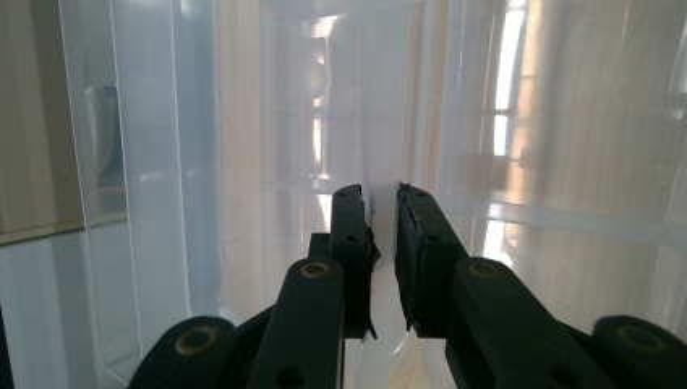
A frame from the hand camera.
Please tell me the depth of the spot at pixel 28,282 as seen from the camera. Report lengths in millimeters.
Approximately 1001 mm.

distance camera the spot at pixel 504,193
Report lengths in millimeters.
I'd estimate 251 mm.

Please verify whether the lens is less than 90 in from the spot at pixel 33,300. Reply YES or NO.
YES

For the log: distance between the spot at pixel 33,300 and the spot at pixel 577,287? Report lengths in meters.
That's roughly 1.34 m.

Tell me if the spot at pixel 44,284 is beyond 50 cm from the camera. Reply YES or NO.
YES

